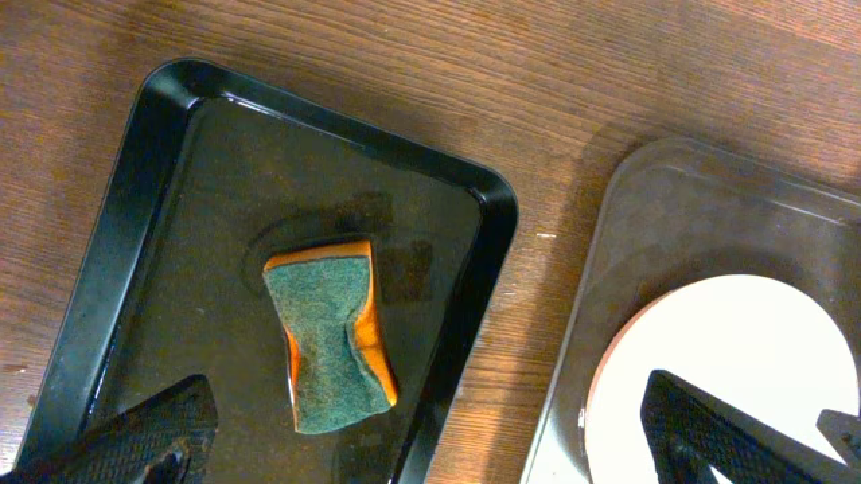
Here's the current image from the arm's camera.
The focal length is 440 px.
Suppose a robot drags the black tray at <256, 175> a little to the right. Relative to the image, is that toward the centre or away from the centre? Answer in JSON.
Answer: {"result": "toward the centre"}
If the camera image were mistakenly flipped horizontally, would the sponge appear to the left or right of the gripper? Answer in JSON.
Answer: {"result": "right"}
